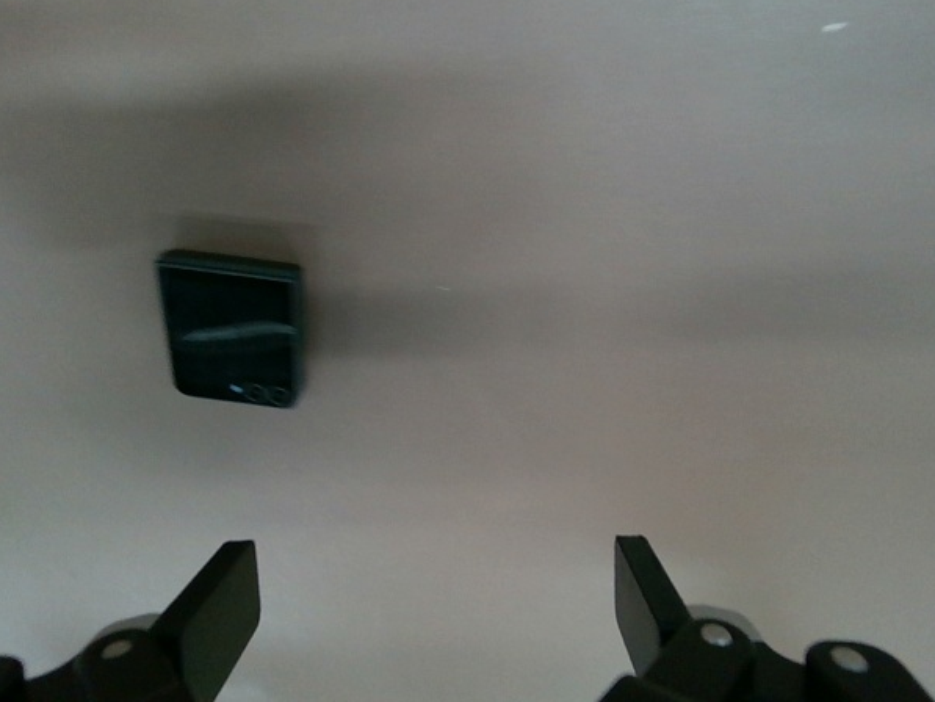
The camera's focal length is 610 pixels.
1. What's the along-axis gap between the gripper tips and the phone seen at (234,329)? Answer in cm.
15.7 centimeters
2. Need the vertical delta between the gripper's pointing axis and the phone seen at (234,329) in tool coordinates. Answer in cm.
up: 4.1 centimeters
3. How far to the left or right of where the gripper is pointing is the phone seen at (234,329)? Answer in cm.
left: 11.4 centimeters
